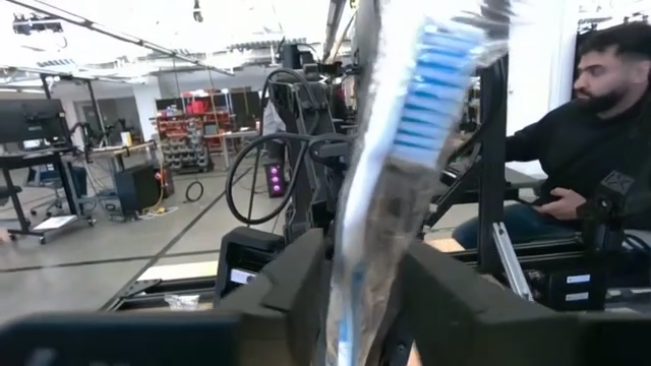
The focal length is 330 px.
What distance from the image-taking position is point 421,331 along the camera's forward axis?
84mm

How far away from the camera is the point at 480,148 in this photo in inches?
22.88

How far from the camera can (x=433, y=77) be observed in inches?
2.95

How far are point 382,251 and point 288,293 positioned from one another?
1.37 inches

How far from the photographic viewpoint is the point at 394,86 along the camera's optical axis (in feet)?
0.25

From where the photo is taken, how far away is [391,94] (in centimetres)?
7.6

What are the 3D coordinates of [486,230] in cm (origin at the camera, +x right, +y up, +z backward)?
(30.4, -8.4, -63.0)

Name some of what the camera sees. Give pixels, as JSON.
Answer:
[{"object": "person", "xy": [600, 133]}]

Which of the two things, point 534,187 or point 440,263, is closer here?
point 440,263

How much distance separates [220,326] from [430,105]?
2.51 inches

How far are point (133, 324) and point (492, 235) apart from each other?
69.0 centimetres

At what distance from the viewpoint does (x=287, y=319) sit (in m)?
0.06

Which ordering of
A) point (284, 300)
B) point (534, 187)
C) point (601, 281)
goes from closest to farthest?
point (284, 300) → point (601, 281) → point (534, 187)

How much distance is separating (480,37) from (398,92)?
0.02 m

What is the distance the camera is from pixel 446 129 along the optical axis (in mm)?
77

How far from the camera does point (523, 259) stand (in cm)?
66.9

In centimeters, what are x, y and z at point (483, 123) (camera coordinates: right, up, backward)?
(26.1, 10.6, -55.1)

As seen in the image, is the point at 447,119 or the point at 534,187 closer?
the point at 447,119
